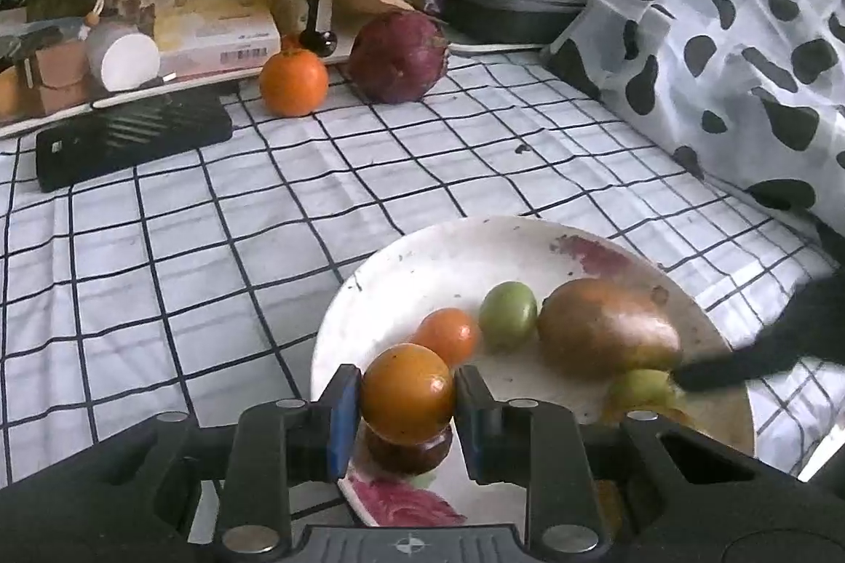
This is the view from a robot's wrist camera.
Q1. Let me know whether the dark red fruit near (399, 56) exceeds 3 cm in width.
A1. Yep.

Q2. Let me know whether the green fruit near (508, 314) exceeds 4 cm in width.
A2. Nope.

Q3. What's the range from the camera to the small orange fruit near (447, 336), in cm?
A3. 23.2 cm.

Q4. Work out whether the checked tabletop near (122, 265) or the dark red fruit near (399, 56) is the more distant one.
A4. The dark red fruit.

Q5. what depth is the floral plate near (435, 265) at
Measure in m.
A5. 0.272 m.

